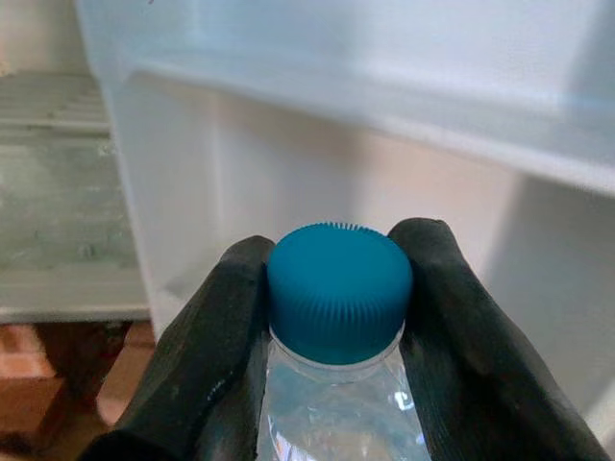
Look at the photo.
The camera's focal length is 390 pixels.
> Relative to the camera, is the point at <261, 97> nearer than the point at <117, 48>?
yes
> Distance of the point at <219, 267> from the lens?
7.7 cm
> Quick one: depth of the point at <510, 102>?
18.7 cm
